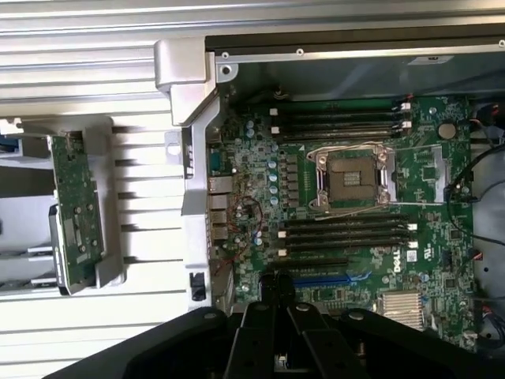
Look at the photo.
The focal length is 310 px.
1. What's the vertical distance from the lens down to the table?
Roughly 371 mm.
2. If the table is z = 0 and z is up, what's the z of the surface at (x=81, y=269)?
Roughly 59 mm.
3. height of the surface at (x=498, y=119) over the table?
Roughly 22 mm.
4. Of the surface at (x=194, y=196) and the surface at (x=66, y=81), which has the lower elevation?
The surface at (x=66, y=81).
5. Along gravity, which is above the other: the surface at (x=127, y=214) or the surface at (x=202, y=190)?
The surface at (x=202, y=190).
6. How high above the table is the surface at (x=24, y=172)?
Roughly 68 mm.
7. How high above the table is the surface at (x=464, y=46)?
Roughly 155 mm.
